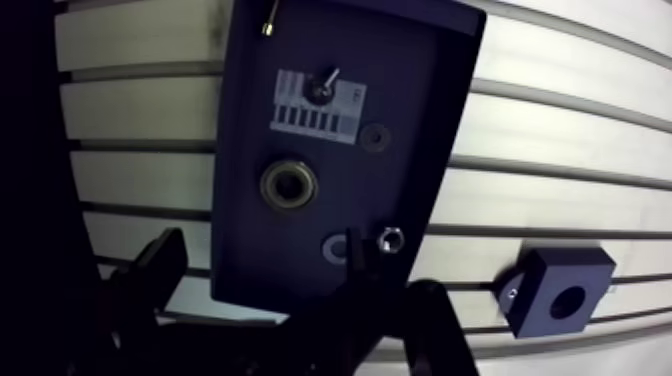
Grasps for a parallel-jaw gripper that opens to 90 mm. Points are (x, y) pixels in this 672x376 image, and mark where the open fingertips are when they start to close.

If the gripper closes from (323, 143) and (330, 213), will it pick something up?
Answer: No

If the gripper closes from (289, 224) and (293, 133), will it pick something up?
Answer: Yes

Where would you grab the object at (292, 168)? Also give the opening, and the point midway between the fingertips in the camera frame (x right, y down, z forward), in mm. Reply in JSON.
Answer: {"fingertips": [[247, 168], [334, 194]], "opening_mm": 55, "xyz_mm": [-25, -10, 231]}

